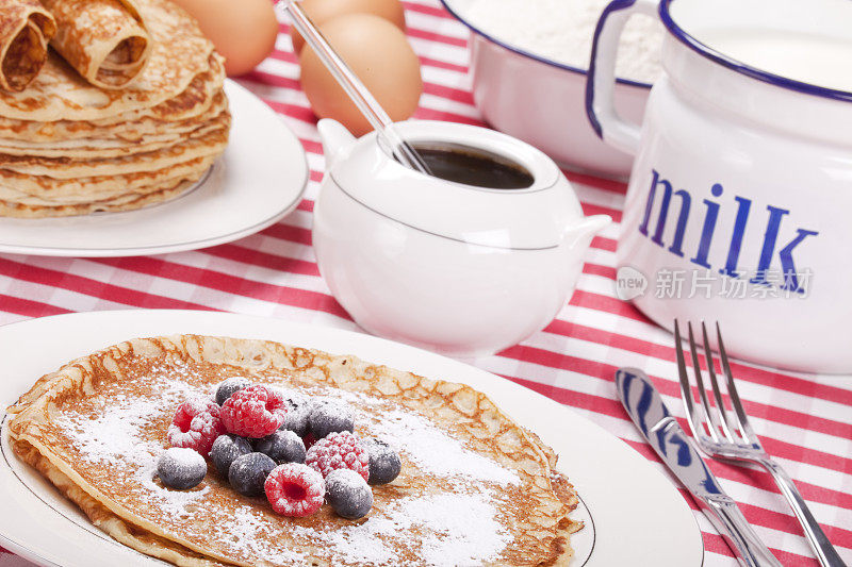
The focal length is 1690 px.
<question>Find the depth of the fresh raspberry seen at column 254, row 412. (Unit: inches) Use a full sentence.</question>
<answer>The range from the camera to the fresh raspberry seen at column 254, row 412 is 19.1 inches.</answer>
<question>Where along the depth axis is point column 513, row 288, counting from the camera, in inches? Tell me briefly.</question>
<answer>The scene depth at point column 513, row 288 is 22.9 inches.</answer>
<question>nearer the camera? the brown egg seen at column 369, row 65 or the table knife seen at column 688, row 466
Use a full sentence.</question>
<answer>Comparing how far the brown egg seen at column 369, row 65 and the table knife seen at column 688, row 466 are from the camera, the nearer is the table knife.</answer>
